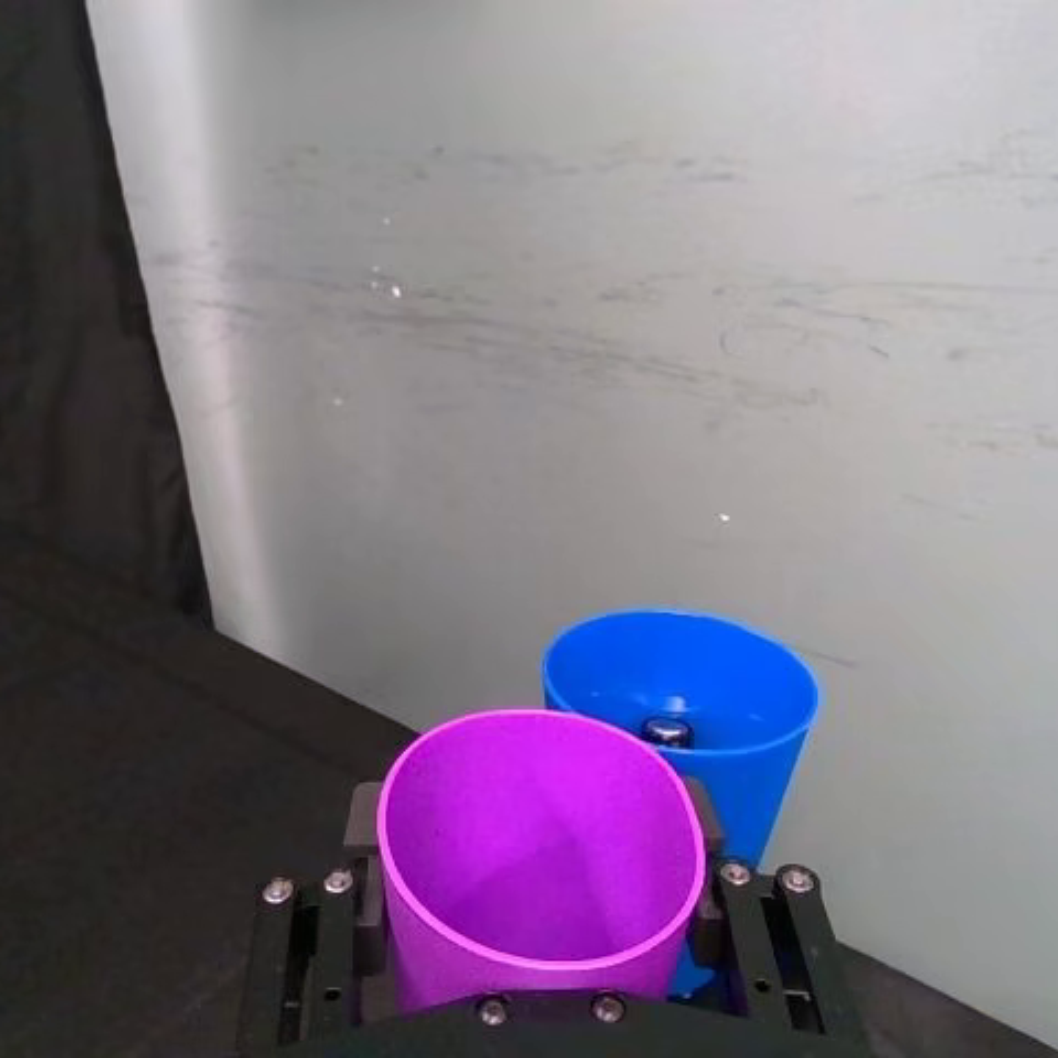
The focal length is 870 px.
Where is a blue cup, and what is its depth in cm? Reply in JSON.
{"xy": [697, 682], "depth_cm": 23.3}
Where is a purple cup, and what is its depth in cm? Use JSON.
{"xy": [536, 832], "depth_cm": 16.7}
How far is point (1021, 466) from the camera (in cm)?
51.2
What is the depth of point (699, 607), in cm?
68.4
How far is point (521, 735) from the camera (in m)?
0.162
